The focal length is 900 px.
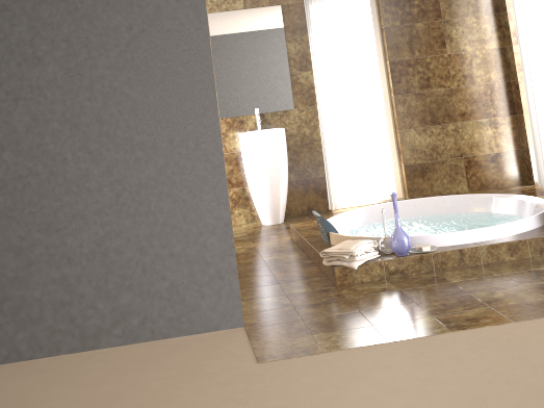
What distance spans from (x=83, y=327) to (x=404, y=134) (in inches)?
193

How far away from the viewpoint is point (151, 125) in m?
5.33

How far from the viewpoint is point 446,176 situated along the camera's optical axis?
31.3 ft

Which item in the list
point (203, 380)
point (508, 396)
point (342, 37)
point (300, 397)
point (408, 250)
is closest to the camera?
point (508, 396)

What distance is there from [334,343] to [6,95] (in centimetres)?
228

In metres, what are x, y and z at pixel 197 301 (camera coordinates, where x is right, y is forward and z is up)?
(-0.43, 5.48, -0.54)

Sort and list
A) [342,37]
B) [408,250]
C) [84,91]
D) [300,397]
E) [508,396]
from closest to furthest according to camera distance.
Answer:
[508,396] < [300,397] < [84,91] < [408,250] < [342,37]

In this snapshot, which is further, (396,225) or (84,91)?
(396,225)

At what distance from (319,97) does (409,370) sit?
5.12 metres

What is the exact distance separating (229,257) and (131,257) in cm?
56

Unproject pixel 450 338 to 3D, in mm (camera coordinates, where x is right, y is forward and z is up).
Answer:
(890, 4834, -641)

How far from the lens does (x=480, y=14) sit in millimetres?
9404

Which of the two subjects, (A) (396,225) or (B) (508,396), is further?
(A) (396,225)

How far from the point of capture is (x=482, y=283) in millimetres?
5832

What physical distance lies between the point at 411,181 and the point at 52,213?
4.99m

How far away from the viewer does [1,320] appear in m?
5.35

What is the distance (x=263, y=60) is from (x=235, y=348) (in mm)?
4576

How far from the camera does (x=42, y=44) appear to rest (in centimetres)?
519

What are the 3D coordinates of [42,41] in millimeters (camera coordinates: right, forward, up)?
(-1351, 5192, 932)

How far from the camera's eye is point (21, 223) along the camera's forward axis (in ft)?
17.4

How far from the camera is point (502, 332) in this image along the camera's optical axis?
4.83 metres

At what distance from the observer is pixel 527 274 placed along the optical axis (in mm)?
5919

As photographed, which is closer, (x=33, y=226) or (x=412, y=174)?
(x=33, y=226)
